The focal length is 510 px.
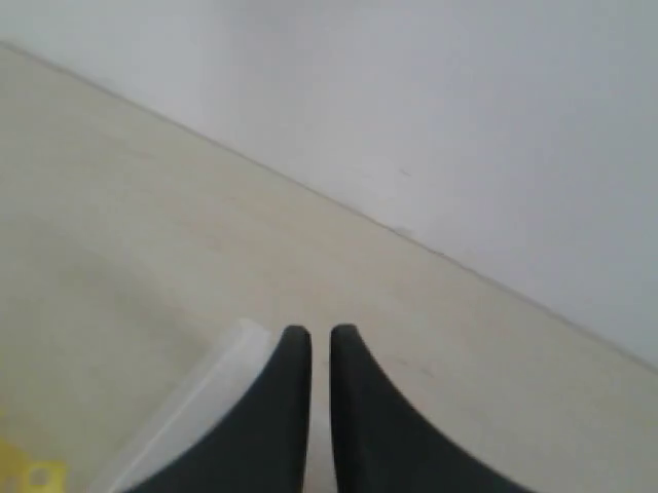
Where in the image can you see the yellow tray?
[26,473]

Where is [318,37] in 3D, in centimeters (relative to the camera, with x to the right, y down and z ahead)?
(-0.7, -13.5, 36.3)

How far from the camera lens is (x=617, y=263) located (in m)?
0.363

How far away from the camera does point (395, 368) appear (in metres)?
0.371

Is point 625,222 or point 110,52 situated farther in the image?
point 110,52

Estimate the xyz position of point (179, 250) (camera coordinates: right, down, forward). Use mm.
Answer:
(-122, 20, 418)

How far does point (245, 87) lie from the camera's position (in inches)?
17.10

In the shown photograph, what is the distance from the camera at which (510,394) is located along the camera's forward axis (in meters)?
0.368

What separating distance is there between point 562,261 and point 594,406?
106 mm

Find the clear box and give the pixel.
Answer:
(206, 389)

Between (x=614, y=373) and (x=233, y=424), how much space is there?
0.397 meters

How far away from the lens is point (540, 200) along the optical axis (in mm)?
361

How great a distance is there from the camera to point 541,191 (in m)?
0.356

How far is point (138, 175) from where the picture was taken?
1.543ft

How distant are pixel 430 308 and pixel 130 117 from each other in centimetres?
35.6

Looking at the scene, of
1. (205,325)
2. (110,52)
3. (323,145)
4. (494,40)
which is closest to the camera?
(494,40)

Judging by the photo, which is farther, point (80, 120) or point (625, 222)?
point (80, 120)

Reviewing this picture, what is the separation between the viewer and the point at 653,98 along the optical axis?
28.1 centimetres

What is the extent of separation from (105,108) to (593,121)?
45.4cm
